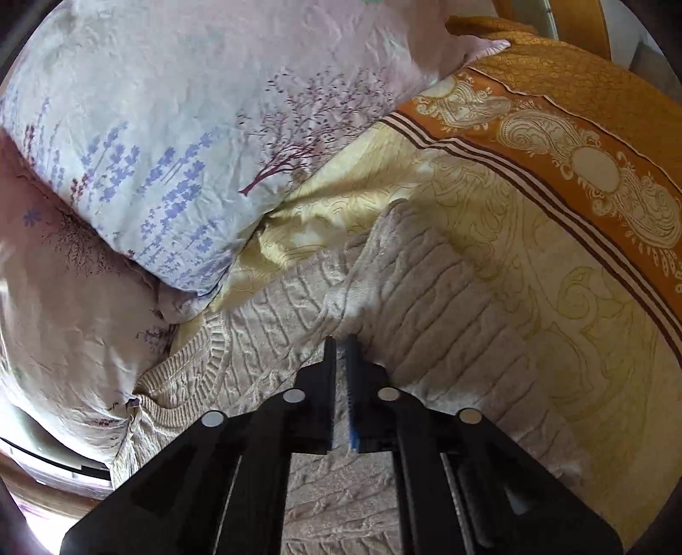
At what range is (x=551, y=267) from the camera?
3.42 inches

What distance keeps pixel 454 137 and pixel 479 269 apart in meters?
0.09

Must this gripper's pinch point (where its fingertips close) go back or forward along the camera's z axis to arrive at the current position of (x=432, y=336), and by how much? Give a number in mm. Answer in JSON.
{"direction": "back", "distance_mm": 39}

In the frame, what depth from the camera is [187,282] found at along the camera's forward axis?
0.693 ft

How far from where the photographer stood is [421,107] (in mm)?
154

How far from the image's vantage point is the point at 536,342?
81 millimetres

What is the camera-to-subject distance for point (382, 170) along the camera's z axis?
16.3cm

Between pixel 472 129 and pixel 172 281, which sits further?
pixel 172 281

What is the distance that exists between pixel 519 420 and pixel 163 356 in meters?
0.32

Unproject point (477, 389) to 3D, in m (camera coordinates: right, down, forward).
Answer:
(0.046, 0.037, 0.074)

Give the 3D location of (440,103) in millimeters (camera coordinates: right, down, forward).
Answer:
(72, -126, 151)

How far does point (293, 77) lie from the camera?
0.12 meters

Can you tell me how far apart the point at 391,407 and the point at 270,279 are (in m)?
0.14

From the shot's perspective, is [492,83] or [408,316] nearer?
[408,316]

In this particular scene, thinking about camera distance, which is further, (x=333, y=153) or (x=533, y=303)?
(x=333, y=153)

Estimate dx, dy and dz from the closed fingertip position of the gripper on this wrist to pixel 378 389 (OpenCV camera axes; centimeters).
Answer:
(1.1, 0.0, -4.9)

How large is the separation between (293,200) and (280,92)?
94 mm

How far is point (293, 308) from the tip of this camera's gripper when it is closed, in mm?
40

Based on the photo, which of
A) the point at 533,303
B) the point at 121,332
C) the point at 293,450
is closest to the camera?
the point at 293,450

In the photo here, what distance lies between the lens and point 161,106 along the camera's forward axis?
10.0cm

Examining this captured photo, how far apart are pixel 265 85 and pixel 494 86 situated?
16.9 cm

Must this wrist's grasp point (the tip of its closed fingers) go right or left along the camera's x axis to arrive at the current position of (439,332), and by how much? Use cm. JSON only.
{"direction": "right", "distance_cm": 3.4}

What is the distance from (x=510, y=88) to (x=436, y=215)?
0.14 metres

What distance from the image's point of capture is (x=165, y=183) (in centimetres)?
14.0

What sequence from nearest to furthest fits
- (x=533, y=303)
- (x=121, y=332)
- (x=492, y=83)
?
(x=533, y=303) < (x=492, y=83) < (x=121, y=332)

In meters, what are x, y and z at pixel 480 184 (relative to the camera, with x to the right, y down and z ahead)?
(0.071, -0.048, 0.115)

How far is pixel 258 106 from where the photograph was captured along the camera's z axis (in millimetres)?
125
